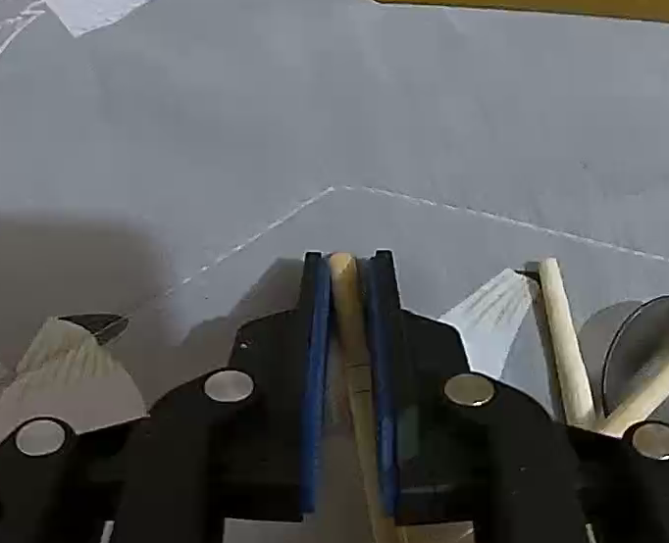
Estimate how far from the lens the spot at column 585, row 266 is. No need to be exact. Tell me briefly.
Approximately 14 centimetres.
How much distance separates the camera from the spot at column 263, row 418? No need to be exact. Tell me briefly.
Estimated at 8 centimetres.
I'd like to know which is nearer the camera: the spot at column 229, row 484 or the spot at column 666, row 111. Tell me briefly.
Going with the spot at column 229, row 484.
Which would the camera see as farther away: the spot at column 59, row 356 or the spot at column 82, row 76? Answer in a sentence.
The spot at column 82, row 76 is deeper.
Tell me the distance from the viewpoint to the spot at column 596, row 407. No need to be exact. Answer in a sentence.
It's 12 centimetres away.
